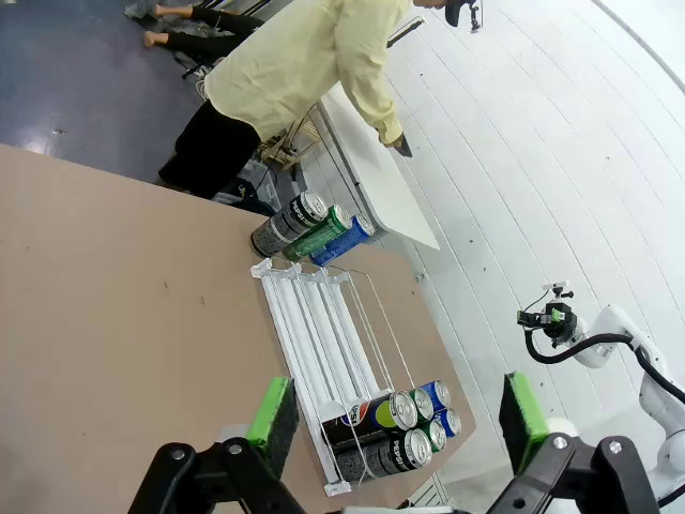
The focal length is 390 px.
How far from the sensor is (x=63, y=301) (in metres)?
0.345

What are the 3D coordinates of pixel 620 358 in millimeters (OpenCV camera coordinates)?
(1318, 457, 1459)

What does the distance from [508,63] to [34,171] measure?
249.5 centimetres

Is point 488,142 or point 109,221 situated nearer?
point 109,221

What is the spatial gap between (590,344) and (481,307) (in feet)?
3.885

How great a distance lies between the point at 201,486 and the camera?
0.088m

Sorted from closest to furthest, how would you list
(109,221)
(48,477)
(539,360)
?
1. (48,477)
2. (109,221)
3. (539,360)

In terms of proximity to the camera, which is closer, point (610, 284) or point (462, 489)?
point (610, 284)

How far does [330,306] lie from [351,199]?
1853 mm

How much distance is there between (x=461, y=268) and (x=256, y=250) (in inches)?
62.96

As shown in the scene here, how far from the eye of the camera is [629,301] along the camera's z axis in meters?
1.485

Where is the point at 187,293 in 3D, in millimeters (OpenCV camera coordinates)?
(-207, 44, 496)

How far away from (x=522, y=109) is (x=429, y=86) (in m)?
0.666

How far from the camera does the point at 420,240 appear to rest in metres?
1.501

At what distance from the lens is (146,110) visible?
73.73 inches

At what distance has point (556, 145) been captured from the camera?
1.843m

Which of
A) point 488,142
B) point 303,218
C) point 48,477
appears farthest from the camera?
point 488,142

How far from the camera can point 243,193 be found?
203.8 cm

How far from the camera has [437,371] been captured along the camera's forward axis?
3.249 feet

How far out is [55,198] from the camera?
0.385 metres

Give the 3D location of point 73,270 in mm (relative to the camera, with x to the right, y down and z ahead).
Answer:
(-307, 10, 371)

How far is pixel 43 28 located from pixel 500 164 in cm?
276.7

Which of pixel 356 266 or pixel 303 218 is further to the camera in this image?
pixel 356 266
